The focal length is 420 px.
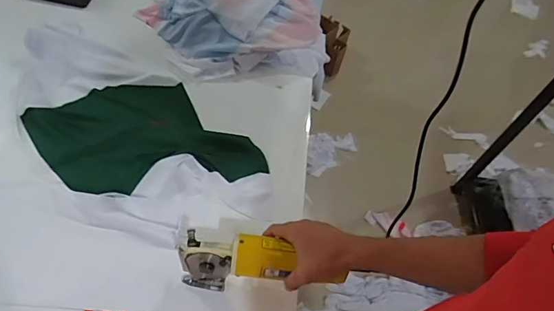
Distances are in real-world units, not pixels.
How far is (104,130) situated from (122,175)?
0.358ft

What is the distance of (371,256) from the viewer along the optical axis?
54.8 centimetres

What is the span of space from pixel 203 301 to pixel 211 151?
27.5cm

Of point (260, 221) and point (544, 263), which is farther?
point (260, 221)

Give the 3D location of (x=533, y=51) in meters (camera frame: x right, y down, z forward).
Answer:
(1.376, -0.558, 2.408)

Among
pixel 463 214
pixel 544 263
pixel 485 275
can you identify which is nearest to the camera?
pixel 544 263

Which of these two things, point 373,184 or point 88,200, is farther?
point 373,184

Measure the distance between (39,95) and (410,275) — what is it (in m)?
0.725

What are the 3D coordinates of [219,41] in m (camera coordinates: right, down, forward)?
(-0.129, -0.251, 0.923)

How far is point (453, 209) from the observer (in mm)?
1744

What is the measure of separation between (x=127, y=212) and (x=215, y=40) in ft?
1.455

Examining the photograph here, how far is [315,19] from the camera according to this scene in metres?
1.001

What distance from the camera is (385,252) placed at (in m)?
0.543

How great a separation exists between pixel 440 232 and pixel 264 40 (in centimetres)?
114.7

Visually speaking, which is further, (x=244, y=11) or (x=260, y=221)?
(x=244, y=11)

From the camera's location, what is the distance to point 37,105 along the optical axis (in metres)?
0.769

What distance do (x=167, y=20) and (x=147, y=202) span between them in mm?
489

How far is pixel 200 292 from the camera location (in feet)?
2.041

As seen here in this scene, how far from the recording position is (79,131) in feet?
2.480

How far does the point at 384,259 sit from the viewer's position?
544 millimetres

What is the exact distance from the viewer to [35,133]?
0.735 metres

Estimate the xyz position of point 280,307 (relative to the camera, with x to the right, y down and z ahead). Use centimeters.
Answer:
(0.4, 23.1, 63.4)

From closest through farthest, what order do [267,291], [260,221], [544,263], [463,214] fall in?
[544,263]
[267,291]
[260,221]
[463,214]
